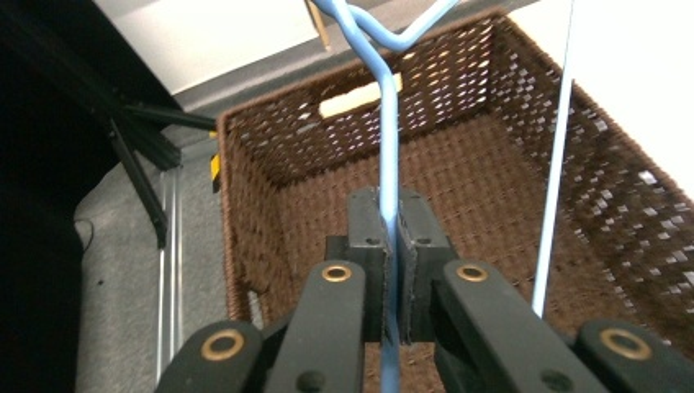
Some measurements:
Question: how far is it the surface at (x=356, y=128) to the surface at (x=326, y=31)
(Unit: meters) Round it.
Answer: 1.19

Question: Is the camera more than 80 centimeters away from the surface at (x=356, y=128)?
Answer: No

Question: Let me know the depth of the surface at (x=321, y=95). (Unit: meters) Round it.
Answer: 0.32

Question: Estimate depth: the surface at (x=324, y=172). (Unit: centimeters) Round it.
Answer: 39

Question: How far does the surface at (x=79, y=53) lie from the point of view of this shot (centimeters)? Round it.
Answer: 93

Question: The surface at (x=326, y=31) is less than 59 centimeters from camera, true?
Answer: No

